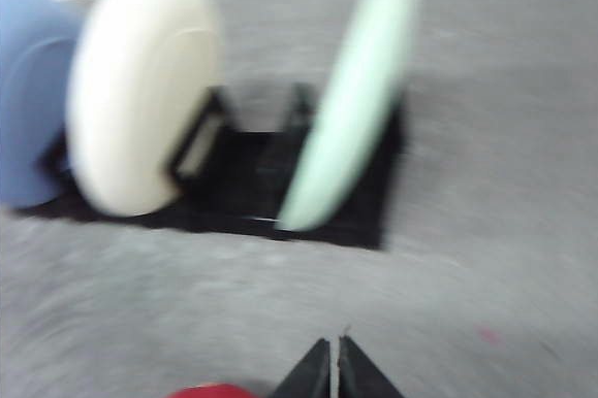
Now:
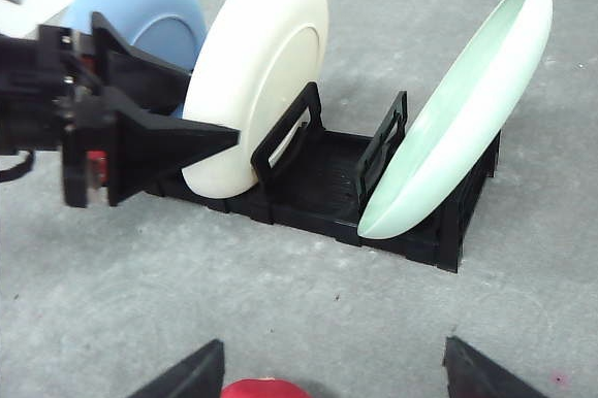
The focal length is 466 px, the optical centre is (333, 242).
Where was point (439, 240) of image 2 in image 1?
[360, 222]
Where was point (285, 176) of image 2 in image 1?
[206, 183]
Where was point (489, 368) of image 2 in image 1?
on the gripper
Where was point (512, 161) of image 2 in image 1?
[418, 135]
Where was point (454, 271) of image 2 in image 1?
[379, 249]
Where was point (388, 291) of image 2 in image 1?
[321, 278]
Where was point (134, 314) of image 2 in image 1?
[72, 347]
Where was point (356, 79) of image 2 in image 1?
[266, 78]
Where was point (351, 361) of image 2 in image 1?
[293, 352]
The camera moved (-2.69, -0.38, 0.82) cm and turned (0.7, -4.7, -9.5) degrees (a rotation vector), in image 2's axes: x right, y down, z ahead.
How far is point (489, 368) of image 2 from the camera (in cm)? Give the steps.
Match in image 1: it moves with the camera, so can't triangulate
Estimated depth: about 10.6 cm
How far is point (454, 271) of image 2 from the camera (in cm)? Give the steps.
Match in image 1: (379, 249)
Lens distortion: small
Without the rotation = (379, 249) rotated by (-0.7, 4.7, 9.5) degrees = (416, 266)
Disparity in x = 416 - 454 = -38 px
Pixels from centre = 416 - 333 = 83 px
Depth = (focal length * move right - pixels from centre * move ahead) / disparity = (466 * (-2.69) - 83 * 0.82) / (-38) = (-1253.54 - 68.06) / (-38) = -1321.6 / (-38) = 34.8 cm
